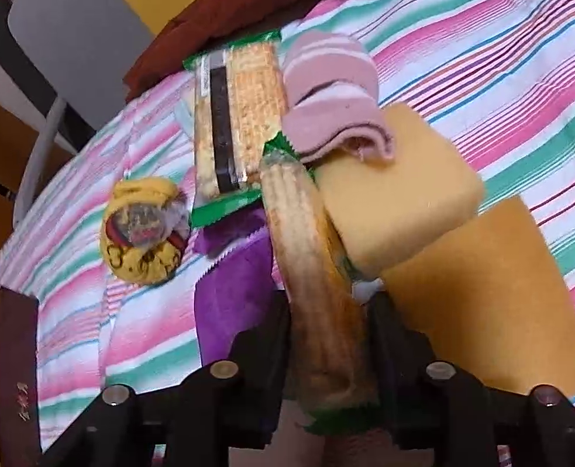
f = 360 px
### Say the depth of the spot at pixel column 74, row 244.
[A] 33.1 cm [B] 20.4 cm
[A] 33.1 cm

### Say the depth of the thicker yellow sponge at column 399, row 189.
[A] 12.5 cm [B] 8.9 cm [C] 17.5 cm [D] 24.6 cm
[A] 12.5 cm

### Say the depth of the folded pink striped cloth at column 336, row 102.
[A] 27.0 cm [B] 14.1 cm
[B] 14.1 cm

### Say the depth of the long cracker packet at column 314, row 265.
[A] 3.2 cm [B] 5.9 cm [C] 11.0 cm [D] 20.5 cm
[C] 11.0 cm

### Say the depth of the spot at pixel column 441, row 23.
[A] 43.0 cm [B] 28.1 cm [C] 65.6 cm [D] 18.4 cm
[D] 18.4 cm

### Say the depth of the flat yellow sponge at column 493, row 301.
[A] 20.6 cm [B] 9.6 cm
[B] 9.6 cm

